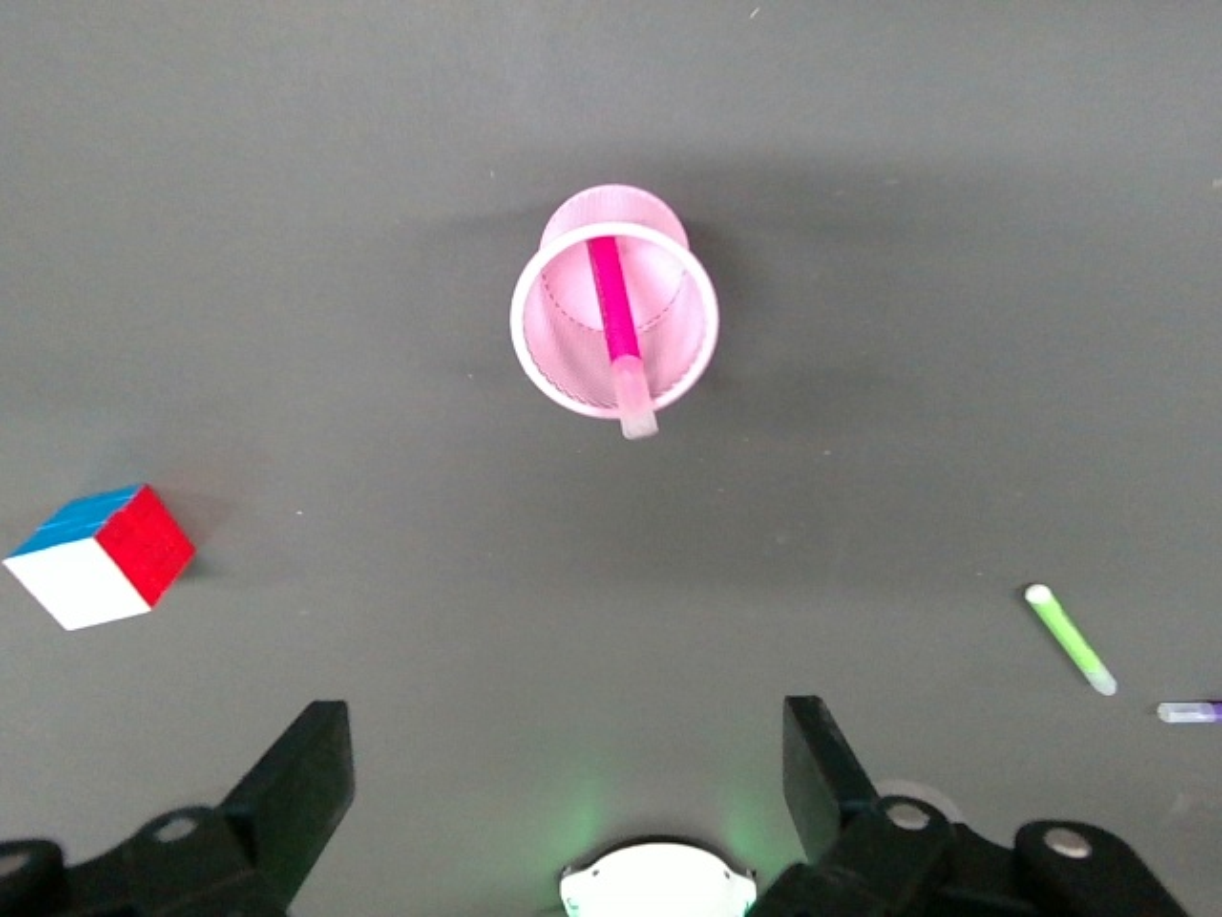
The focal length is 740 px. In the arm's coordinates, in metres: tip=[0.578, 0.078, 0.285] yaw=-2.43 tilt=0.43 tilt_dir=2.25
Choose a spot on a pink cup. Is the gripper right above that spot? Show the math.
Pink cup: pixel (562, 339)
Spot straight below the gripper: (602, 319)
Error right in the image ≈ -0.020 m
Error up in the image ≈ 0.001 m
Image right, in the arm's axes = (cos(yaw), sin(yaw)) = (cos(-2.43), sin(-2.43)) = (-0.757, -0.653)
Image up, in the arm's axes = (-sin(yaw), cos(yaw)) = (0.653, -0.757)
Move = error right * image right + error up * image up = -0.020 * (-0.757, -0.653) + 0.001 * (0.653, -0.757) = (0.016, 0.012) m
Goal = tip + move = (0.578, 0.078) + (0.016, 0.012) = (0.594, 0.090) m
Distance to move = sqrt(0.016^2 + 0.012^2) = 0.02000 m
Lined up (within 0.02 m)? 0.02000 >= 0.02, so no
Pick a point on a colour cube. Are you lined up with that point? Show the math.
Colour cube: pixel (107, 554)
Spot straight below the gripper: (602, 319)
Error right in the image ≈ -0.297 m
Error up in the image ≈ -0.122 m
Image right, in the arm's axes = (cos(yaw), sin(yaw)) = (cos(-2.43), sin(-2.43)) = (-0.757, -0.653)
Image up, in the arm's axes = (-sin(yaw), cos(yaw)) = (0.653, -0.757)
Move = error right * image right + error up * image up = -0.297 * (-0.757, -0.653) + (-0.122) * (0.653, -0.757) = (0.145, 0.286) m
Goal = tip + move = (0.578, 0.078) + (0.145, 0.286) = (0.723, 0.364) m
Distance to move = sqrt(0.145^2 + 0.286^2) = 0.321 m
Lined up (within 0.02 m)? 0.321 >= 0.02, so no
